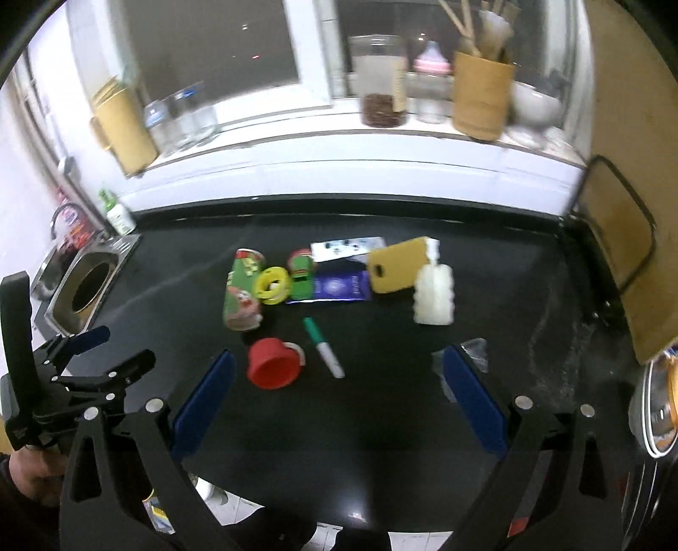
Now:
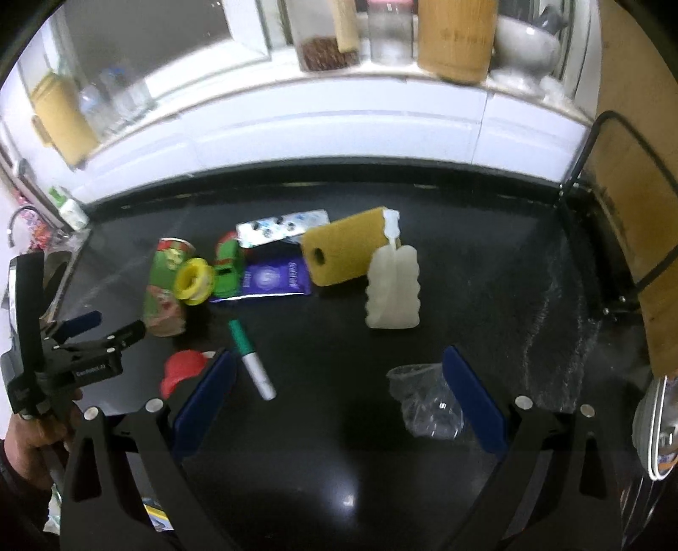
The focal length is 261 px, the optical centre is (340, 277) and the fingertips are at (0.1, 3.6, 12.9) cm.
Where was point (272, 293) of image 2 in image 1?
[339, 298]
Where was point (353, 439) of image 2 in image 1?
[405, 407]
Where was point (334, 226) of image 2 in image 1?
[391, 249]
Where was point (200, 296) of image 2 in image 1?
[278, 297]
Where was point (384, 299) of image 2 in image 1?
[427, 303]
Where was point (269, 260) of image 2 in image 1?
[336, 272]
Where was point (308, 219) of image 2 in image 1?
[369, 243]
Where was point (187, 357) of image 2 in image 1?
[271, 345]
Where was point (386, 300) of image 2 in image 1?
[429, 304]
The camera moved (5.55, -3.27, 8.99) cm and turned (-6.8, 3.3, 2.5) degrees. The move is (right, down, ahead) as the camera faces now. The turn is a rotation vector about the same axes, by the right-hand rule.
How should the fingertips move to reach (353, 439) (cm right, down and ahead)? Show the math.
In image 1: (405, 407)
Lens distortion: too large to triangulate
Depth ≈ 21.6 cm
Right of the camera ≈ 1.2 cm
Down from the camera ≈ 15.6 cm
From the fingertips = (right, down, depth) − fingertips = (1.2, 15.6, 21.6) − (0.1, 3.6, 12.9) = (1.1, 12.0, 8.7) cm
Is that point where the fingertips would close? no
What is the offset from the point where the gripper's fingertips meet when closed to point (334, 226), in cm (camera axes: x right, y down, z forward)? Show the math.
In image 1: (391, 249)
Lens distortion: small
Corrected for the turn = (391, 249) rotated by (6.8, -3.3, -2.5) degrees = (374, 216)
Parallax in x = 374 − 334 = 40 px
Pixels from centre = 374 − 340 = 34 px
Depth = (focal length × move right − pixels from centre × move ahead) ÷ parallax = (261 × 5.55 − 34 × 8.99) ÷ 40 = (1448.55 − 305.66) ÷ 40 = 1142.89 ÷ 40 = 28.6 cm
Right of the camera = (x − centre x) × depth ÷ focal length = (334 − 340) × 28.6 ÷ 261 = -0.7 cm
Down from the camera = (y − centre y) × depth ÷ focal length = (226 − 277) × 28.6 ÷ 261 = -5.6 cm
From the fingertips = (right, down, depth) − fingertips = (-0.7, -5.6, 28.6) − (0.1, 3.6, 12.9) = (-0.8, -9.2, 15.7) cm
Is that point where the fingertips would close? no
